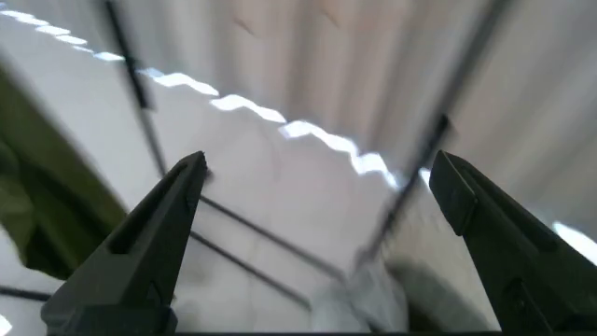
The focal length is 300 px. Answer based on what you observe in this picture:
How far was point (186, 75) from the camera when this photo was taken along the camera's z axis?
166.4 cm

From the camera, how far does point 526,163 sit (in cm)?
104.1

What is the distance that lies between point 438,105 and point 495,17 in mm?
291

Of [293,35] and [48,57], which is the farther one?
[48,57]

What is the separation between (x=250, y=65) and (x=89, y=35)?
3.597 ft

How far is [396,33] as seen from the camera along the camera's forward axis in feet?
3.231

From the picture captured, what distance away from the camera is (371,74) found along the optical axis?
113.2 centimetres

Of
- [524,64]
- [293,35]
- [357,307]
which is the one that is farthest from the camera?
[293,35]

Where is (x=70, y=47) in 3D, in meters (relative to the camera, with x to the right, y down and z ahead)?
(-1.385, -0.755, 1.845)

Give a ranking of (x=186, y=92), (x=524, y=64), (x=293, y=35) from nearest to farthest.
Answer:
(x=524, y=64) < (x=293, y=35) < (x=186, y=92)

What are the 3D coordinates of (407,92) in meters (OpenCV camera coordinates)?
(0.406, -0.276, 1.085)

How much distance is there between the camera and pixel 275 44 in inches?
49.24

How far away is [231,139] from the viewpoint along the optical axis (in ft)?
4.661

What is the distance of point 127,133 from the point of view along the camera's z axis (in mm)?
1396

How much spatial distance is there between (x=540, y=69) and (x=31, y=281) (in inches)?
65.47

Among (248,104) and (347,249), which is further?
(248,104)

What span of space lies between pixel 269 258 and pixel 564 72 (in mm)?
1056

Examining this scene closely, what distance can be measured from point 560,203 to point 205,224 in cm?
128.0

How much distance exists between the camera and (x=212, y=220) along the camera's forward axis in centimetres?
111.8

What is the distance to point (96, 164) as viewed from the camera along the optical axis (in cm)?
126.0

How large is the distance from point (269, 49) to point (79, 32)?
4.157 feet

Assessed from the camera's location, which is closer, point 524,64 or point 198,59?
point 524,64

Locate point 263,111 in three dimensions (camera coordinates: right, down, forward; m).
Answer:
(-0.157, -0.289, 1.516)
